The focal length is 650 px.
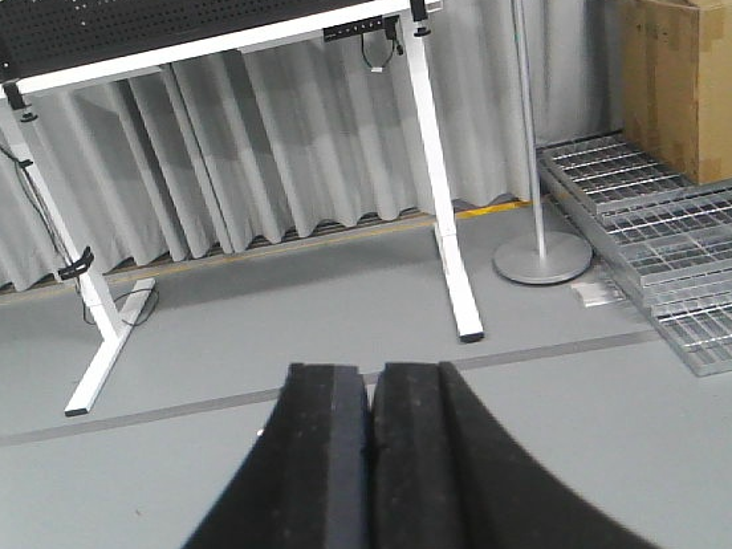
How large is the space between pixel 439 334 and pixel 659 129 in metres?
0.845

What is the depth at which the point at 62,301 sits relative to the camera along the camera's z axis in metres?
2.379

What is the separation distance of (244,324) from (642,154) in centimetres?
129.6

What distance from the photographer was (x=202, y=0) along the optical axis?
1330 mm

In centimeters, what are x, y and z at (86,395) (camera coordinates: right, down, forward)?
(-75.0, 32.5, 181.0)

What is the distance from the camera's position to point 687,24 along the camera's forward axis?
1.554 m

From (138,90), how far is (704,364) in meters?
1.778

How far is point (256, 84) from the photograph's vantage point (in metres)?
2.080

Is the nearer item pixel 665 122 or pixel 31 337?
pixel 665 122

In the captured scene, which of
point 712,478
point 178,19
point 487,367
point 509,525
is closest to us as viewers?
point 509,525

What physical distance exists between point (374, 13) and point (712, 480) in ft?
3.574

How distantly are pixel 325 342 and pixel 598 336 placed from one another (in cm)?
70.5

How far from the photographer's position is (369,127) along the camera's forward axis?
7.145 ft

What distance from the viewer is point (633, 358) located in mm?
1508

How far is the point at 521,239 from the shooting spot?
2.018 m

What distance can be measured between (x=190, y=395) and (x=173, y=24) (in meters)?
0.920

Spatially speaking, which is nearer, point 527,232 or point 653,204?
point 653,204

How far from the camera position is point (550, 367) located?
1540 mm

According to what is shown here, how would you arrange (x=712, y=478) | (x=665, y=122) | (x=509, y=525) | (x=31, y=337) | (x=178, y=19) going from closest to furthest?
(x=509, y=525)
(x=712, y=478)
(x=178, y=19)
(x=665, y=122)
(x=31, y=337)

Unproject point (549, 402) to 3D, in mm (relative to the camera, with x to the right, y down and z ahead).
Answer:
(398, 277, 1447)

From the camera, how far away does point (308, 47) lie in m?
2.027

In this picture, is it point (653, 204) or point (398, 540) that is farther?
point (653, 204)

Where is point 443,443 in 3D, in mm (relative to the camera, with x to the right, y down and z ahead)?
(12, 25, 100)
